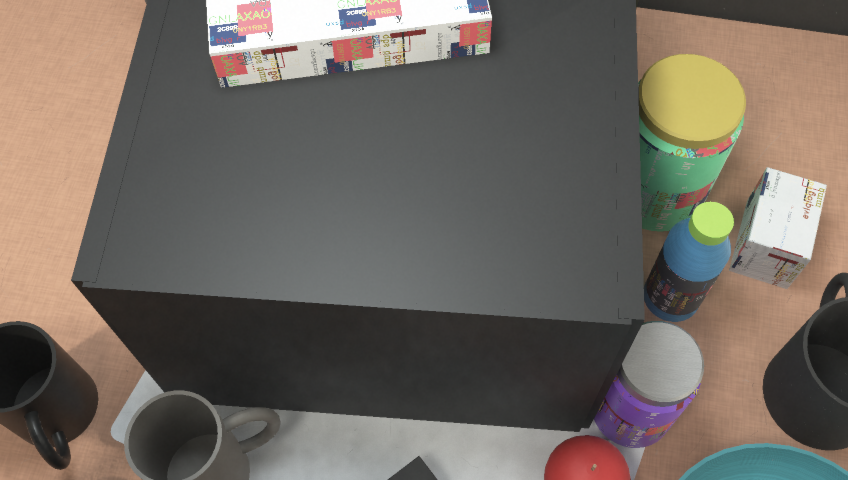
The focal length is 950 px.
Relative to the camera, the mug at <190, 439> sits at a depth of 0.763 meters.
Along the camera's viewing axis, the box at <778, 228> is 0.781 meters out.
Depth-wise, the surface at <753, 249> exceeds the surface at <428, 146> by 0.168 meters.
